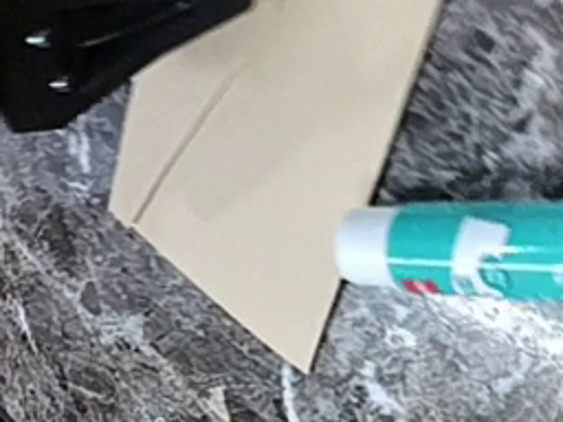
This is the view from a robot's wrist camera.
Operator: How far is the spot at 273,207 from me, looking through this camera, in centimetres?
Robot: 23.6 cm.
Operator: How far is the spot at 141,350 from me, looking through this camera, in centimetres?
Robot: 31.1 cm.
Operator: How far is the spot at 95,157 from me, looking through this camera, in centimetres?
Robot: 30.6 cm.
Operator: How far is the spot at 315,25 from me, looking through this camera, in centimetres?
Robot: 21.1 cm.
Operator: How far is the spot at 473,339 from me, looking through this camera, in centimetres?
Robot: 19.8 cm.
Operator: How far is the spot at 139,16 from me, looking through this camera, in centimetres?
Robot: 22.1 cm.
